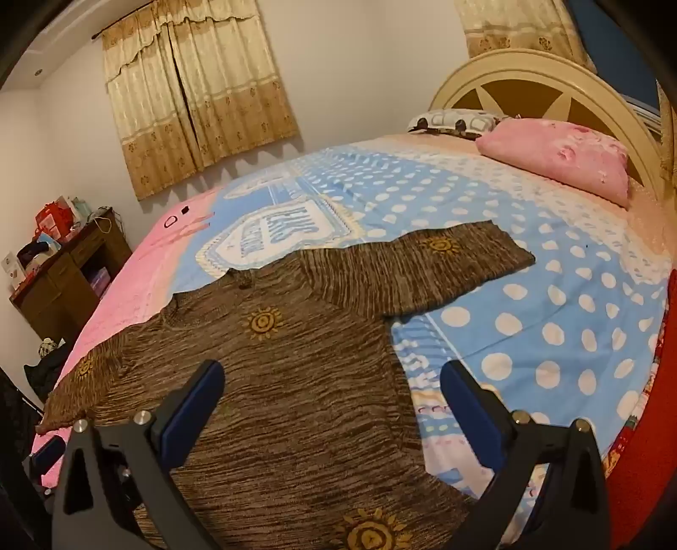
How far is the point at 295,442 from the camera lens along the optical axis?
7.17 inches

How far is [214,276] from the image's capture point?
1.439 feet

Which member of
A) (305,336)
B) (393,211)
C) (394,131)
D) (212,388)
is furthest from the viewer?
(394,131)

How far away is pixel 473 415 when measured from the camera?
72 millimetres

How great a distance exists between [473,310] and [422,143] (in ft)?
3.474

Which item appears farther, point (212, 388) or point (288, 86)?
point (288, 86)

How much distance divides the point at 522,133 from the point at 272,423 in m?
1.001

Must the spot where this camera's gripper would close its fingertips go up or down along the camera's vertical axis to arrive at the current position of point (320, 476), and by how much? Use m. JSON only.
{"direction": "down", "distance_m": 0.105}

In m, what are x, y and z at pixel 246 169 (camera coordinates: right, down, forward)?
(-0.721, -1.031, 1.977)

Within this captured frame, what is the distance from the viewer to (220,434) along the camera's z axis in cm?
19.5

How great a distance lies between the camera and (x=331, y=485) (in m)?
0.152

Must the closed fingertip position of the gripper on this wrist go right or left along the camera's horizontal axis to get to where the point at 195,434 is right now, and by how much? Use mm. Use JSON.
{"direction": "left", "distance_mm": 49}

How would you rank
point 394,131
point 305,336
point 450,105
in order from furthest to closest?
point 394,131, point 450,105, point 305,336

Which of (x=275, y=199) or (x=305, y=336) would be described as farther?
(x=275, y=199)

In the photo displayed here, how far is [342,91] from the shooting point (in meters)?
1.766

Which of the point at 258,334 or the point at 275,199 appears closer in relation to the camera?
the point at 258,334

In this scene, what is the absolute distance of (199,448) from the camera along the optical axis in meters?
0.185

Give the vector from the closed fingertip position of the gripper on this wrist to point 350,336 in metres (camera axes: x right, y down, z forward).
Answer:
(0.019, 0.010, 0.122)

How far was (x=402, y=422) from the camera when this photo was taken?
175 mm

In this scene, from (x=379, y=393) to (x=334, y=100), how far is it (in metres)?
2.349

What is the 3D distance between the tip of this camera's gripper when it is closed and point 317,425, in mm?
97

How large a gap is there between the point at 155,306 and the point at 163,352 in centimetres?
14.7

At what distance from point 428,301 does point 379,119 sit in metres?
2.359

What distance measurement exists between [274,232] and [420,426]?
1.472 ft

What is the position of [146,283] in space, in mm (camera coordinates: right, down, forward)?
(-418, -12, 483)

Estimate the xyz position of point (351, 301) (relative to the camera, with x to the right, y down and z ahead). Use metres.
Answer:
(0.024, 0.013, 0.289)

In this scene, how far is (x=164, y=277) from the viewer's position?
1.587ft
